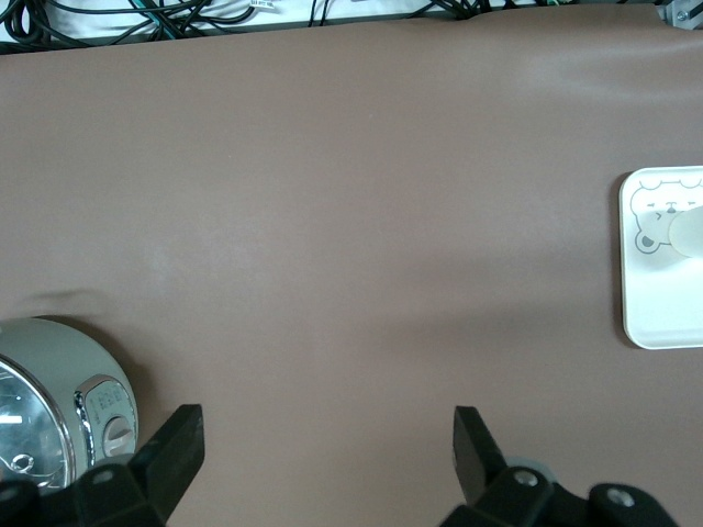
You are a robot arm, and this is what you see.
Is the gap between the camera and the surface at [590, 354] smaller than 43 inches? yes
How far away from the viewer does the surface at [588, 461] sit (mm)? 525 millimetres
